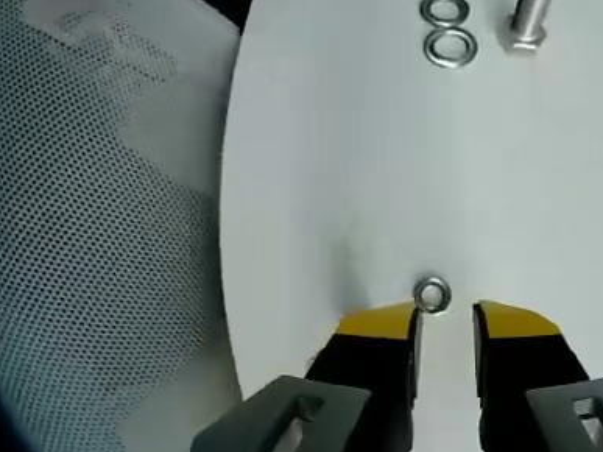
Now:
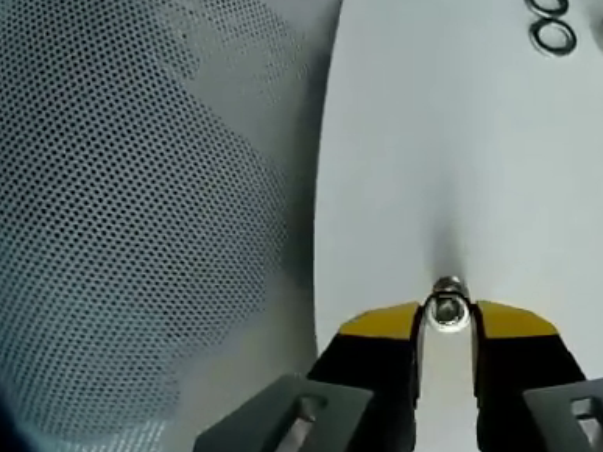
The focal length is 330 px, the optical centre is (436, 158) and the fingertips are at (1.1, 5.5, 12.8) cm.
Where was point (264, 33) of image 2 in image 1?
[161, 78]
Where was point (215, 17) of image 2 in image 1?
[113, 67]
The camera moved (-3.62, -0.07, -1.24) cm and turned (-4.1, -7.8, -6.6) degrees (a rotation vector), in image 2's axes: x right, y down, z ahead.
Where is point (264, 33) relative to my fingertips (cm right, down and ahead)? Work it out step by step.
Match in image 1: (161, 78)
Lens distortion: too large to triangulate
Depth by eye ≈ 18.5 cm
Right of the camera ≈ -11.4 cm
Down from the camera ≈ -8.2 cm
Offset = (right, down, depth) - fingertips = (-11.4, -8.2, 18.5) - (1.1, 5.5, 12.8) = (-12.5, -13.7, 5.7) cm
Would closing now pinch that exact spot? no
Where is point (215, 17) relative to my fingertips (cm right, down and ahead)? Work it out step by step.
Match in image 1: (113, 67)
Lens distortion: too large to triangulate
Depth by eye ≈ 14.9 cm
Right of the camera ≈ -13.0 cm
Down from the camera ≈ -8.3 cm
Offset = (right, down, depth) - fingertips = (-13.0, -8.3, 14.9) - (1.1, 5.5, 12.8) = (-14.1, -13.8, 2.1) cm
Would closing now pinch that exact spot? no
